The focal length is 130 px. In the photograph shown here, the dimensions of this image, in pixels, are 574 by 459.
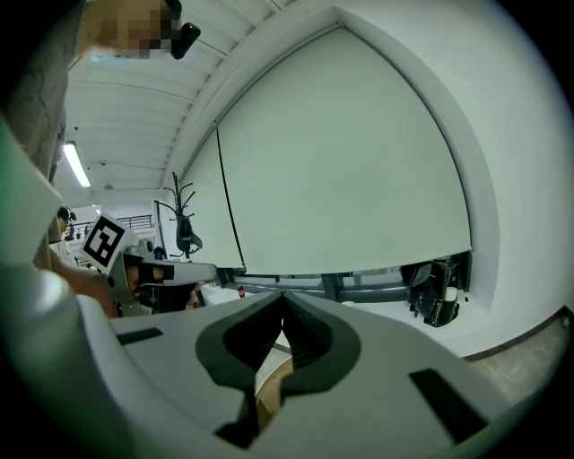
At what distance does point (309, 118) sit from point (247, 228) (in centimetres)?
102.4

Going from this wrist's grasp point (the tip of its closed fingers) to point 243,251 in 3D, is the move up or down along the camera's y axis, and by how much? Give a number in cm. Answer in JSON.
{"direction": "down", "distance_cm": 17.7}

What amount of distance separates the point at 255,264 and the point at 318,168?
0.975m

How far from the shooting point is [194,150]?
5.887 feet

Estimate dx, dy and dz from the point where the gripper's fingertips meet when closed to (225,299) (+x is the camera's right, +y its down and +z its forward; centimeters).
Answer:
(-73.4, 83.9, 140.4)

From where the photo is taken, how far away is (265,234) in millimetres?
1114

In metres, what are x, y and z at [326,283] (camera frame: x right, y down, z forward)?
(0.300, 0.391, 0.903)

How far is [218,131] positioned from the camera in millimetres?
1385

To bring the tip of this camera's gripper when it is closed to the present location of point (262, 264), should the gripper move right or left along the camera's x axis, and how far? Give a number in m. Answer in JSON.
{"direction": "left", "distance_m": 0.194}

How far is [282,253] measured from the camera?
3.413 ft

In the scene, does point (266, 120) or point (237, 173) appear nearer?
point (266, 120)

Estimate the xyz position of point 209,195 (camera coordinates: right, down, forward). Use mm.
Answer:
(-990, -434, 1627)

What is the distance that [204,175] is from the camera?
1.687 metres

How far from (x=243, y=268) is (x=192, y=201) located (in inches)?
62.24

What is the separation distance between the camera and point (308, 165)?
2.691 ft

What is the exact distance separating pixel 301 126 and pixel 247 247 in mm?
1112

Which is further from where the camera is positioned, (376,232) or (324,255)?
(324,255)

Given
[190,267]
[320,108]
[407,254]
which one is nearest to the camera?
[190,267]

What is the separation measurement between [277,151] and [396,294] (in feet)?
4.284

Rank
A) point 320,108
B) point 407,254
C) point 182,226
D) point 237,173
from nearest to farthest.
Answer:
1. point 407,254
2. point 320,108
3. point 182,226
4. point 237,173

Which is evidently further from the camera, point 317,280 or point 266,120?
point 317,280

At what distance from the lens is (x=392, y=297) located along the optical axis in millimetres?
697

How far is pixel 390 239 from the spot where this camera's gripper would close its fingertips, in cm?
75.5

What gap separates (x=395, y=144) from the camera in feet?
1.704

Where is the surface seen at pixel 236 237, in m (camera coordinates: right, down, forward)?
(-0.506, 0.087, 1.373)

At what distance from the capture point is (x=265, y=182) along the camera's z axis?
40.99 inches

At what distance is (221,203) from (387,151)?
1571mm
